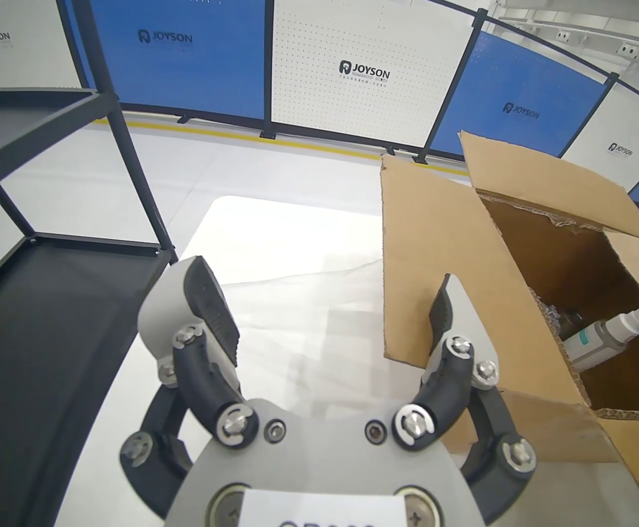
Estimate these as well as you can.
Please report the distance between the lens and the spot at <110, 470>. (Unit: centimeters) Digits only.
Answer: 17.7
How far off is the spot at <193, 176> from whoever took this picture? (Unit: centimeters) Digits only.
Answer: 155.4
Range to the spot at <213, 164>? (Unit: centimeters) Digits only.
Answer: 169.3
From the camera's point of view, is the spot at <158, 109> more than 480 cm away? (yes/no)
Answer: No
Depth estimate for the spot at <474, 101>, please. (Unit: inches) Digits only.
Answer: 78.1
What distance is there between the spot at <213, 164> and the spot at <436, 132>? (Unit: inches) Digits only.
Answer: 77.9
